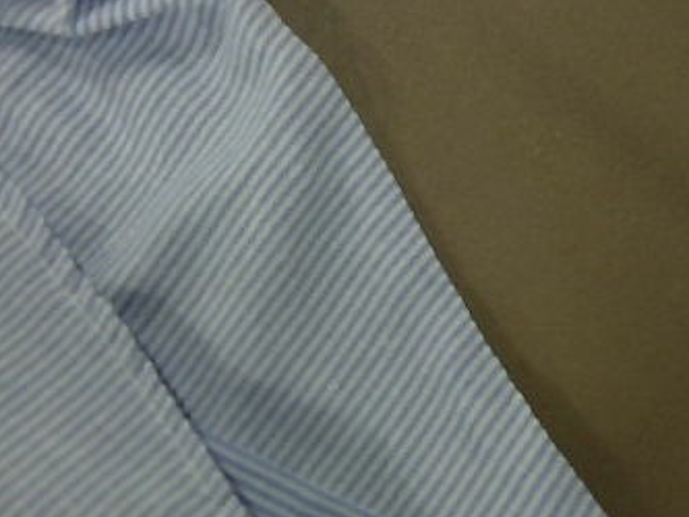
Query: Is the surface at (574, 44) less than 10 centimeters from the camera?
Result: nope
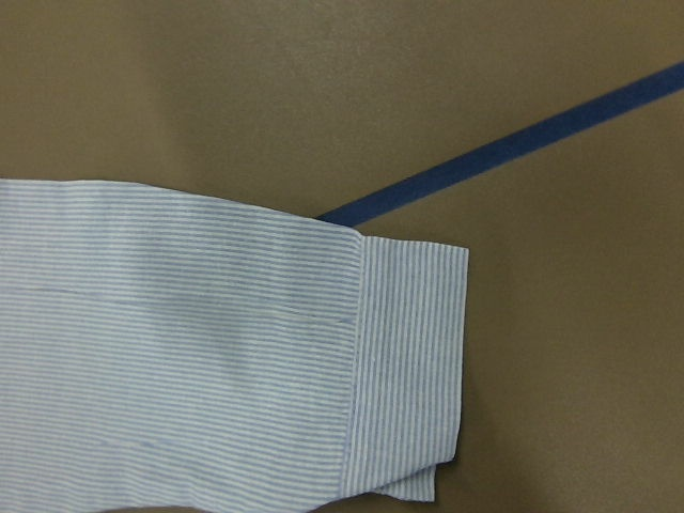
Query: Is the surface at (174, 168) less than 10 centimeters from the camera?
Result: nope
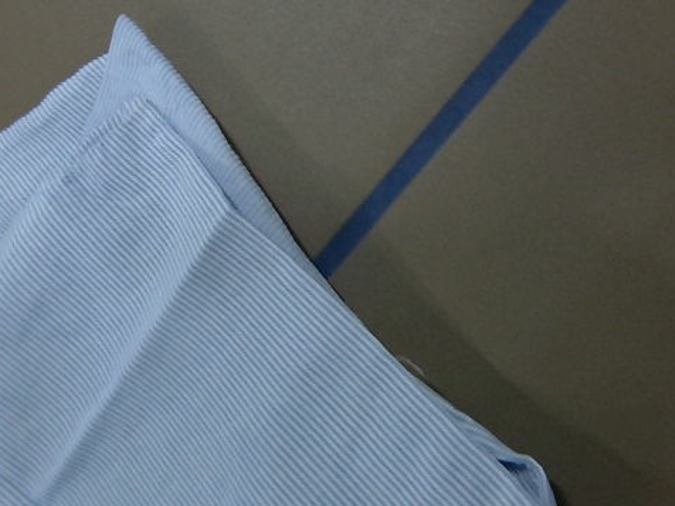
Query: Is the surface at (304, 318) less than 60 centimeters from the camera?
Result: yep
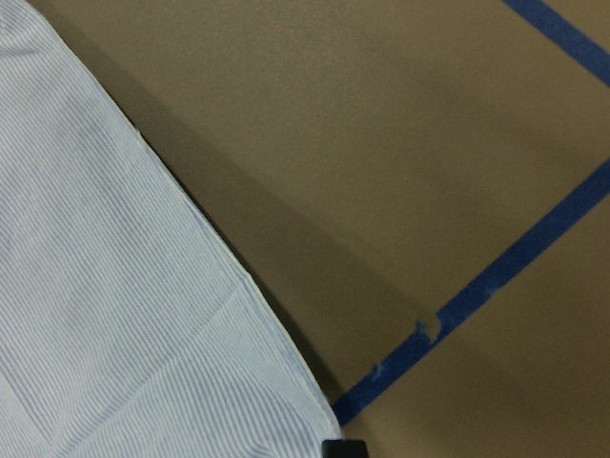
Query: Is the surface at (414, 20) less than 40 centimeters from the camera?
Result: yep
